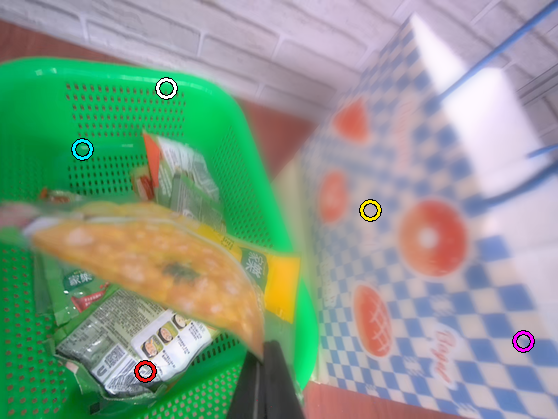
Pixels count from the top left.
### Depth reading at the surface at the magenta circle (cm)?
12.2 centimetres.

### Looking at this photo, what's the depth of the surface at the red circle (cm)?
21.3 centimetres.

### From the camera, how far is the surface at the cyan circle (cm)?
29.3 centimetres.

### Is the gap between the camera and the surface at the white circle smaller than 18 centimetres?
No.

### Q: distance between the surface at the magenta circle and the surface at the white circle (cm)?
37.2 centimetres.

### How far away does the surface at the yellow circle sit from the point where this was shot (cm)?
20.3 centimetres.

